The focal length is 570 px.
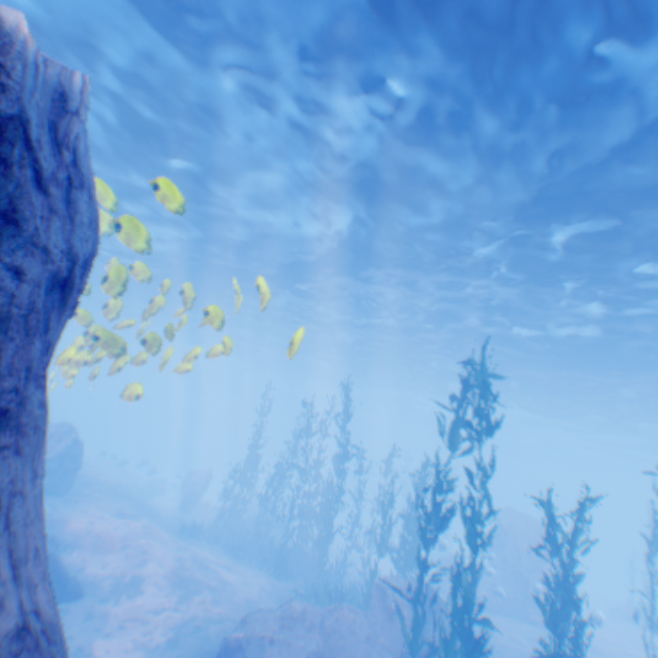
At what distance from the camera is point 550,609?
42.2 feet

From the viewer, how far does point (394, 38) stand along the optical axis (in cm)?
1135

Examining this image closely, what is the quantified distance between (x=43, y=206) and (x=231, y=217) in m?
18.6

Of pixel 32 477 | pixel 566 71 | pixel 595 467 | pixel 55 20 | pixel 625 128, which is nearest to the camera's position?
pixel 32 477

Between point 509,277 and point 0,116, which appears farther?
point 509,277

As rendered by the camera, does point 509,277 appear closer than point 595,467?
Yes

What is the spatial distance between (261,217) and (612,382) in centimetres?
2345

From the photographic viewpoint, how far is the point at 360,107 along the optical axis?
13900 mm

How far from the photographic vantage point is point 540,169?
14711 millimetres

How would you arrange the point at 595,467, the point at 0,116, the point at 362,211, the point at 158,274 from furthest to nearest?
the point at 595,467 → the point at 158,274 → the point at 362,211 → the point at 0,116

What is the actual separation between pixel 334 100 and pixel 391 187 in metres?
4.24

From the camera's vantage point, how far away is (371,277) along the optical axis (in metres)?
25.9

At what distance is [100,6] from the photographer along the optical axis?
492 inches

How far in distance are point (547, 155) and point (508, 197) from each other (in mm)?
2508

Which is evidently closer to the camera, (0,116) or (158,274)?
(0,116)

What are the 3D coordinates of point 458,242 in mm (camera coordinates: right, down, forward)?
(4695, -3244, 20173)

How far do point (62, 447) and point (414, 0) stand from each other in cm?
2203

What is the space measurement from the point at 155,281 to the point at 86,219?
102ft

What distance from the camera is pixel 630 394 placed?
35123 millimetres

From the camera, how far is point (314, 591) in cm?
1907

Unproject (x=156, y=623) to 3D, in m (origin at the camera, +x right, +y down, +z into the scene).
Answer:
(-4.80, 8.08, 17.18)

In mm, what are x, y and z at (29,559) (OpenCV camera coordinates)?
(-2429, 1826, 4935)

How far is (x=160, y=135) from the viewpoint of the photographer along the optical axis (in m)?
17.7
